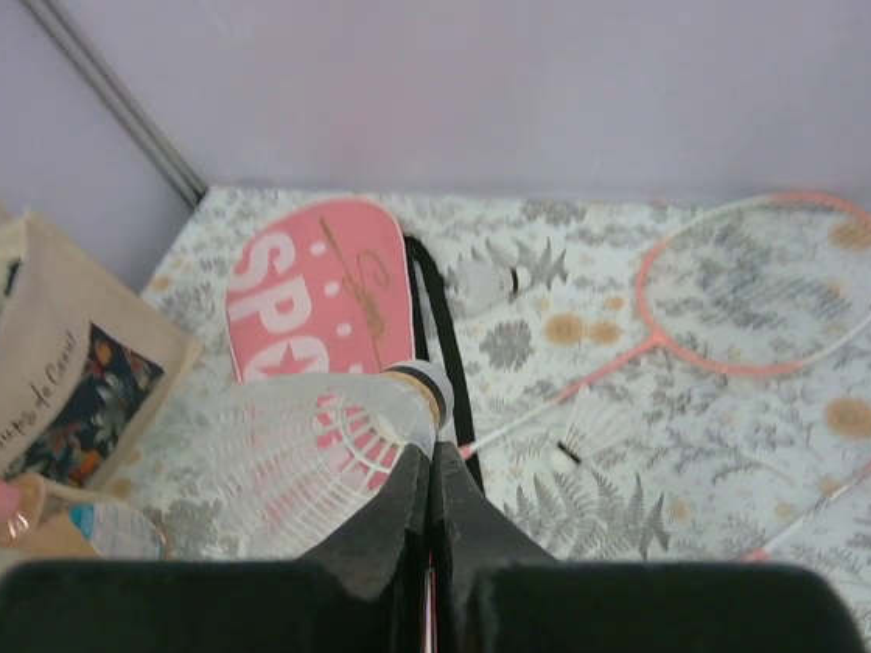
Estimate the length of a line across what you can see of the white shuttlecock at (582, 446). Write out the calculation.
Actual size ≈ 8.1 cm
Endpoints: (565, 474), (610, 402)
Size in the image = √((610 - 565)² + (474 - 402)²) = 85 px
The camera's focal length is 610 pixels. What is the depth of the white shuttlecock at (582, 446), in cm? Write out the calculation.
Distance = focal length · actual size / size in the image = 610 · 8.1 / 85 = 58.1 cm
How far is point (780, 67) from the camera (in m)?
0.525
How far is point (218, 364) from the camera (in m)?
0.741
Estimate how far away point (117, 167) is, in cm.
85.0
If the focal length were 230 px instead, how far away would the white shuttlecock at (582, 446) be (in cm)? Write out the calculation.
Distance = focal length · actual size / size in the image = 230 · 8.1 / 85 = 21.9 cm
